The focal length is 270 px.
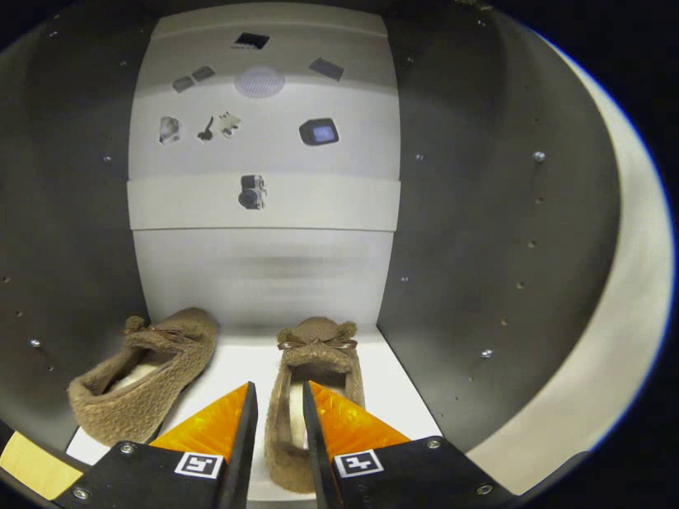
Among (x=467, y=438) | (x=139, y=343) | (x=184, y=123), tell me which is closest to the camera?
(x=467, y=438)

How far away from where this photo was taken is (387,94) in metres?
0.300

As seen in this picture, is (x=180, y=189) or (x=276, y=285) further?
(x=276, y=285)

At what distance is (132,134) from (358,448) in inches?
15.77

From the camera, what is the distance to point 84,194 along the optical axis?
0.166m

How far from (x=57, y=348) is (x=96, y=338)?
0.208 feet

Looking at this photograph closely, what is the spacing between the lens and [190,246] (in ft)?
0.954

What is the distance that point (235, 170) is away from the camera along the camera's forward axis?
0.928ft

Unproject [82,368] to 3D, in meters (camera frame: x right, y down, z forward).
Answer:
(-0.230, 0.120, 0.141)

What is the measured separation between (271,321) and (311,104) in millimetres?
333

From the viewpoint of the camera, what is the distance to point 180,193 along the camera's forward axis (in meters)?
0.271

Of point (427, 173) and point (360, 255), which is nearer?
point (427, 173)

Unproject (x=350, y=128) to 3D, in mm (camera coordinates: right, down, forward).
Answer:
(22, -178, 303)

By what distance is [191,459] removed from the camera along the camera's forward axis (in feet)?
0.162

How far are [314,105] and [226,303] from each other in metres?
0.316

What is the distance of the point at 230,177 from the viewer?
11.14 inches

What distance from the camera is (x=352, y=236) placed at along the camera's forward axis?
0.336 metres

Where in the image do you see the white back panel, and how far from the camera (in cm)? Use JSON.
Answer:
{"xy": [263, 272], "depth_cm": 32.3}
